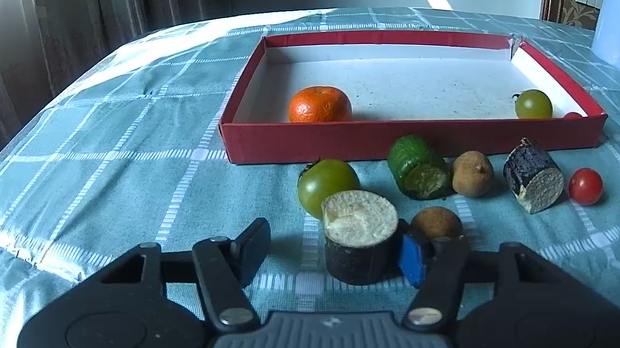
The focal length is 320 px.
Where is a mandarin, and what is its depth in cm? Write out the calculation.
Location: (321, 105)
Endpoints: (288, 105), (350, 103)
Apparent size = sqrt((350 - 288)^2 + (105 - 103)^2) = 62 px
True size ≈ 4.3 cm
Depth = focal length * true size / apparent size = 320 * 4.3 / 62 = 22.2 cm
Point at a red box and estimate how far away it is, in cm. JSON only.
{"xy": [369, 138], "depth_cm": 20.1}
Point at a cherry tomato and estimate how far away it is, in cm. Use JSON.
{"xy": [585, 186], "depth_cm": 16.0}
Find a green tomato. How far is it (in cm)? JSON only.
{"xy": [533, 104], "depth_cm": 22.6}
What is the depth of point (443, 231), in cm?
14.2
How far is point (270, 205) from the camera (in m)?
0.186
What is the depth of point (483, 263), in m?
0.086
